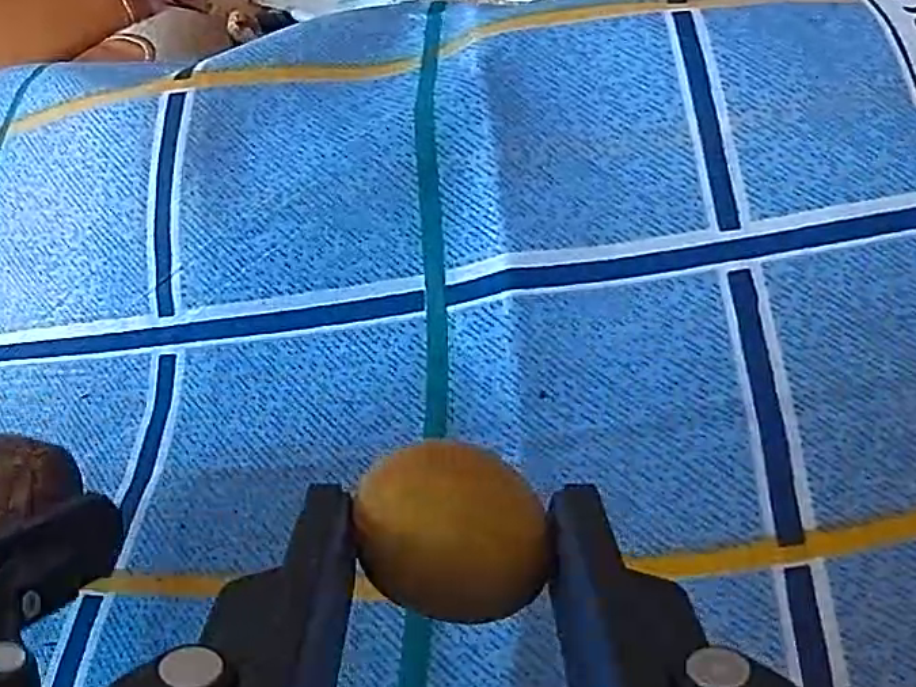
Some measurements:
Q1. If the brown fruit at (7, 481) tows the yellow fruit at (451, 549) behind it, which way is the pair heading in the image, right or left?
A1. left

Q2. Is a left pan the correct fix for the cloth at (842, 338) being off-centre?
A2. no

